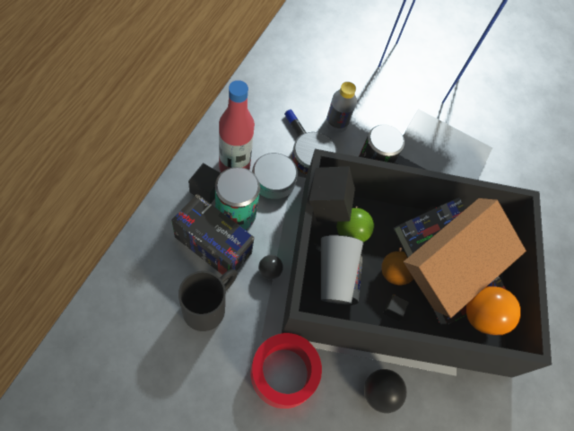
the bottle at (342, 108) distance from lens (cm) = 101.3
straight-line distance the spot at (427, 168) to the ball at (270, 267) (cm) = 37.6
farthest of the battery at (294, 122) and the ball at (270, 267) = battery
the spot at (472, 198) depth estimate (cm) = 96.3
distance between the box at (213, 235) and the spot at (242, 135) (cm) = 17.3
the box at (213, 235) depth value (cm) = 87.3
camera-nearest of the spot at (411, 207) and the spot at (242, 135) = spot at (242, 135)
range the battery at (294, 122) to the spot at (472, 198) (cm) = 36.8
